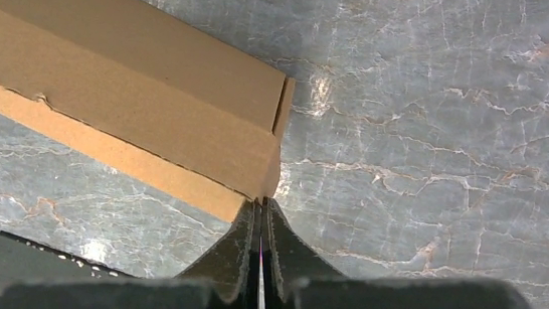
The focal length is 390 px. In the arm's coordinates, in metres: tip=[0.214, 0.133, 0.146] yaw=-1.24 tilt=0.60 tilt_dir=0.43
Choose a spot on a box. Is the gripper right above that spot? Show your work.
Box: pixel (51, 47)
Spot straight below the gripper: (262, 194)
Offset right in the image ≈ -0.085 m
Offset up in the image ≈ 0.059 m
Image right, in the arm's axes = (cos(yaw), sin(yaw)) = (cos(-1.24), sin(-1.24)) = (0.325, -0.946)
Image up, in the arm's axes = (-sin(yaw), cos(yaw)) = (0.946, 0.325)
Move = offset right × image right + offset up × image up = -0.085 × (0.325, -0.946) + 0.059 × (0.946, 0.325) = (0.028, 0.100) m
Target = tip + move = (0.214, 0.133) + (0.028, 0.100) = (0.242, 0.233) m
Length of the move = √(0.028² + 0.100²) = 0.104 m
Lined up (within 0.02 m)? 0.104 ≥ 0.02, so no
